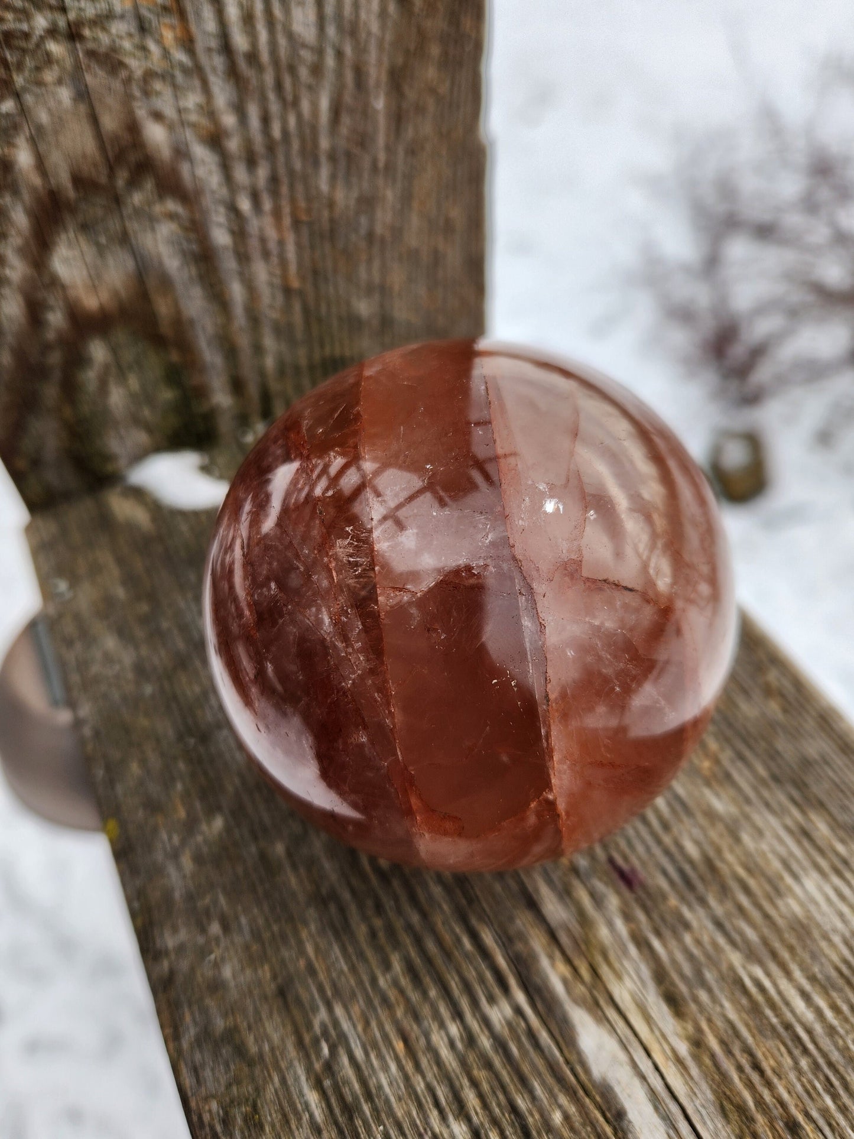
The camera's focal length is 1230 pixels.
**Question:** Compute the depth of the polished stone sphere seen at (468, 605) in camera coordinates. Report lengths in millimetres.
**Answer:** 168 millimetres

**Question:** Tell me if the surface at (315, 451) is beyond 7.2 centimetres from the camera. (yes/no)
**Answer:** yes

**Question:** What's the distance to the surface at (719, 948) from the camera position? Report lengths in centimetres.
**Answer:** 20.2 centimetres

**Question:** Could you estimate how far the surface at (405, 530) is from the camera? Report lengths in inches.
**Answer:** 6.7 inches

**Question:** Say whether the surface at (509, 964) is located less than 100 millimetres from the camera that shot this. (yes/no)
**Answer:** no

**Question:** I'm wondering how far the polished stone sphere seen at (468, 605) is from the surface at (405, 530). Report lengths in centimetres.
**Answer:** 1.4 centimetres

